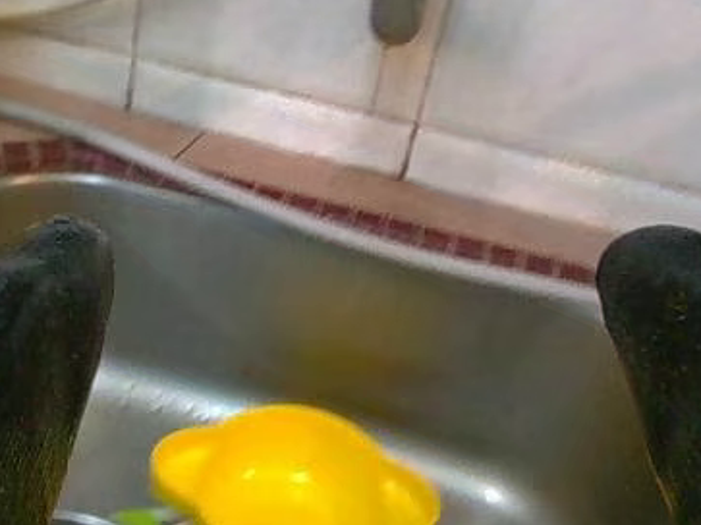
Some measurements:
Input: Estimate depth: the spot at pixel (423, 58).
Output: The spot at pixel (423, 58) lies at roughly 46 cm from the camera.
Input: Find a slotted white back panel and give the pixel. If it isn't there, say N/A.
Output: N/A
